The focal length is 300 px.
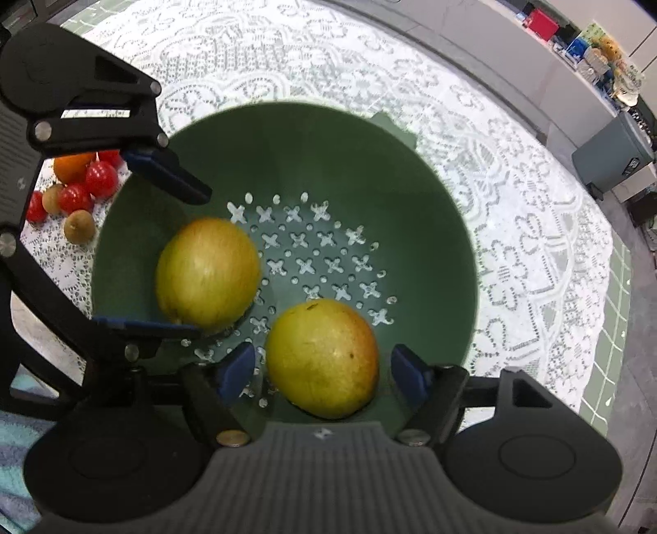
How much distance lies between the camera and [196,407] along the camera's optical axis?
0.221 ft

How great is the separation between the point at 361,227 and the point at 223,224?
10.8 centimetres

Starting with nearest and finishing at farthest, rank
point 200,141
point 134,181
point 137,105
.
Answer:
point 137,105 < point 134,181 < point 200,141

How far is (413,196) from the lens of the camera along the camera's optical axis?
6.98 inches

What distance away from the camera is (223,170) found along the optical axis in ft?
0.610

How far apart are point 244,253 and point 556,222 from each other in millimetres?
351

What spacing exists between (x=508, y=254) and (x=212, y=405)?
0.285 meters

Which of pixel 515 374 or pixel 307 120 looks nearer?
pixel 515 374

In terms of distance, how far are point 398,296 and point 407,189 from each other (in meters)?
0.072

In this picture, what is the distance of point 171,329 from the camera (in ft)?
0.393

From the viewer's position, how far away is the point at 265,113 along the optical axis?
16.3 cm

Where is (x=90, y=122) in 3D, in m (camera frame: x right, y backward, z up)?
(-0.086, -0.078, 0.057)

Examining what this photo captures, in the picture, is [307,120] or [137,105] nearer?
[137,105]

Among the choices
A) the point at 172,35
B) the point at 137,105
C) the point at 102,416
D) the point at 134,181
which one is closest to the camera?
the point at 102,416

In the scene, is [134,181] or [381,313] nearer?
[134,181]

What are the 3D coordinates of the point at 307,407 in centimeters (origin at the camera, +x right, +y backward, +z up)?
(-0.8, -15.0, -6.8)

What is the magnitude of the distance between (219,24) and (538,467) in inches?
19.47

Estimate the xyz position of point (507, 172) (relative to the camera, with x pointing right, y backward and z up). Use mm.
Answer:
(209, -291, 119)

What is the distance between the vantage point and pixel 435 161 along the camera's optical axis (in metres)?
0.273

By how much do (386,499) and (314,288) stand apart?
7.23 inches

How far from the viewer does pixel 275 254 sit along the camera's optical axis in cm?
22.0

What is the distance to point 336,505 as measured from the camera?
36 mm

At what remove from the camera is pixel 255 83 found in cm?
26.8
